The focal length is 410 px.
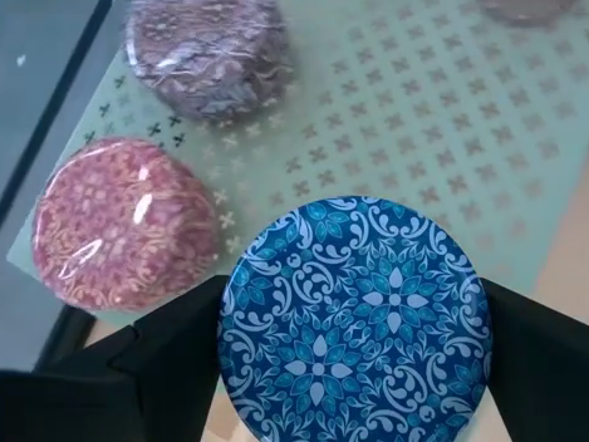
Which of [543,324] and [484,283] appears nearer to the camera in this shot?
[543,324]

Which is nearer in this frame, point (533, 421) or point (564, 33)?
point (533, 421)

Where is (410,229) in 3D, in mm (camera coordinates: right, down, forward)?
(26, 2, 90)

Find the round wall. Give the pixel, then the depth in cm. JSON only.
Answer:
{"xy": [229, 339], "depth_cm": 8.9}

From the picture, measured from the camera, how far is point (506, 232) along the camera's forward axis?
13.8cm

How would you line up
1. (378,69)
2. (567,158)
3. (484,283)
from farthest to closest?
(378,69), (567,158), (484,283)

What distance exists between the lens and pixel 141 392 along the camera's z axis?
6.2cm

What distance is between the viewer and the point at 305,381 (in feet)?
0.284

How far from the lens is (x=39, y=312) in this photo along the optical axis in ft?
4.303

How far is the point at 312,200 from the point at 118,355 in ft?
0.356

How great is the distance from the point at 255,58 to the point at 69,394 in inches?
5.01

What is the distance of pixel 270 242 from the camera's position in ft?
0.298

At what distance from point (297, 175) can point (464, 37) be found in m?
0.087

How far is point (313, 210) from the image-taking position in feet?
0.300

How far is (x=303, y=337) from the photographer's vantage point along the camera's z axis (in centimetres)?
8.8

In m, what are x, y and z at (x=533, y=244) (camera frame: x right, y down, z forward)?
(0.082, 0.008, 0.135)

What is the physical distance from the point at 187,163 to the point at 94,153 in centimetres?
4.4

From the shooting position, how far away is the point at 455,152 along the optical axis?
0.151 meters
